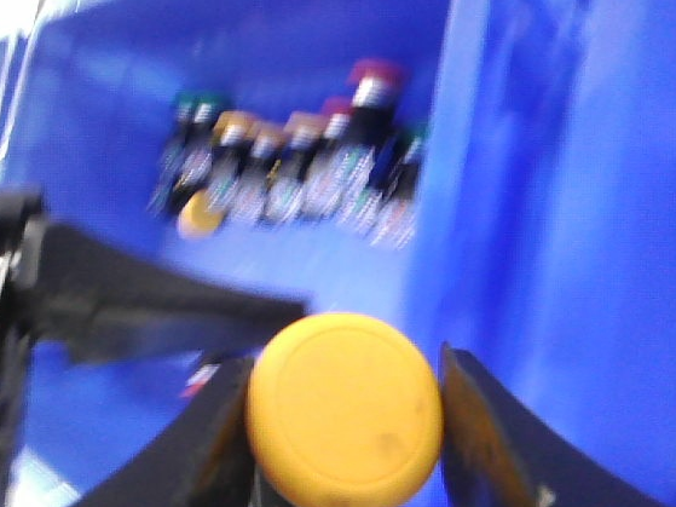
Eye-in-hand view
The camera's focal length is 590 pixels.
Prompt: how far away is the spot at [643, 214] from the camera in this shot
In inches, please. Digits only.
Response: 7.7

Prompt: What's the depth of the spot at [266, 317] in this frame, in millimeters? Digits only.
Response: 167

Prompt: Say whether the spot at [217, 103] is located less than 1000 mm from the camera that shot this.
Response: Yes.

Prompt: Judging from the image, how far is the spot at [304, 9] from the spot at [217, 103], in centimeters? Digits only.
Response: 18.7

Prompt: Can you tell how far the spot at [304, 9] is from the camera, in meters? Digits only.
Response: 0.379

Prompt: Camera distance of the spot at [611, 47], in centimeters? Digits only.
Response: 18.3

